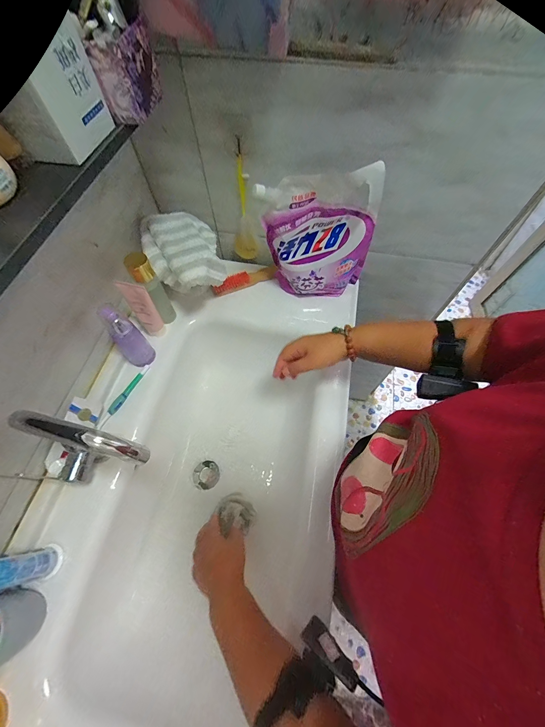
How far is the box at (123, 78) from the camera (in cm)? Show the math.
Edge pixels: (103, 33), (140, 125)
Real size ≈ 12.1 cm
Apparent size = √((140 - 103)² + (125 - 33)²) = 99 px
Focal length ≈ 280 px
Distance = focal length × real size / apparent size = 280 × 12.1 / 99 = 34.2 cm
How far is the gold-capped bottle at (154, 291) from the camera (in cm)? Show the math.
Edge pixels: (131, 252), (171, 323)
Real size ≈ 16.3 cm
Apparent size = √((171 - 131)² + (323 - 252)²) = 81 px
Distance = focal length × real size / apparent size = 280 × 16.3 / 81 = 56.3 cm
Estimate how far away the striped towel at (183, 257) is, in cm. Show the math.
Edge pixels: (141, 246), (217, 246)
Real size ≈ 16.1 cm
Apparent size = 217 - 141 = 76 px
Distance = focal length × real size / apparent size = 280 × 16.1 / 76 = 59.3 cm
